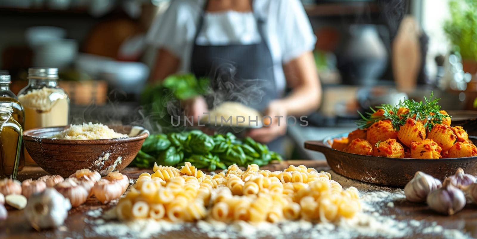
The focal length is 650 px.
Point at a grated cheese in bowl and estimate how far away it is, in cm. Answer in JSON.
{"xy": [88, 132], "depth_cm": 103.1}
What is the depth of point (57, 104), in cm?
114.1
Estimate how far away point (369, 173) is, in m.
1.02
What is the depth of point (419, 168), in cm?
98.1
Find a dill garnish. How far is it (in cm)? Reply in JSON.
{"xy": [413, 112], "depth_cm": 103.6}
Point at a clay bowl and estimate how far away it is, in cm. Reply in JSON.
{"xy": [83, 150], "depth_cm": 100.1}
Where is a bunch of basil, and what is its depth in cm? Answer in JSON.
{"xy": [202, 150], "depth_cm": 116.1}
